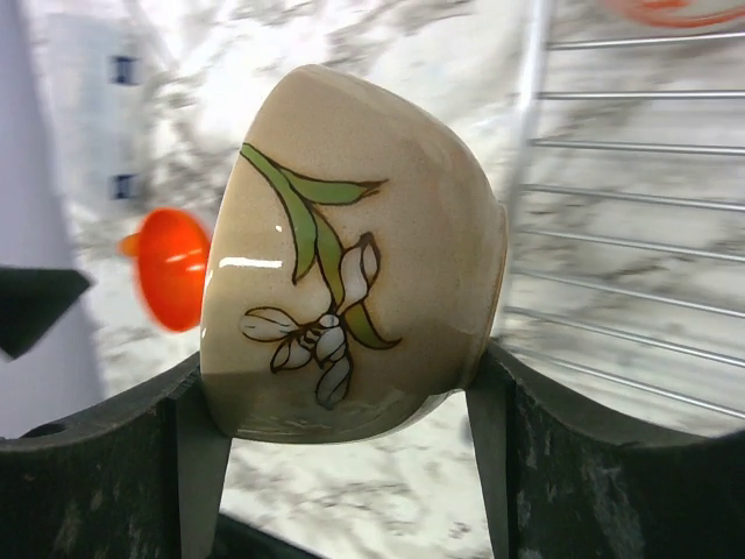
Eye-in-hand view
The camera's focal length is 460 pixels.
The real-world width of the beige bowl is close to 0.069 meters.
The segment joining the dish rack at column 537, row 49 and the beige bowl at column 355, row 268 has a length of 0.245 meters.
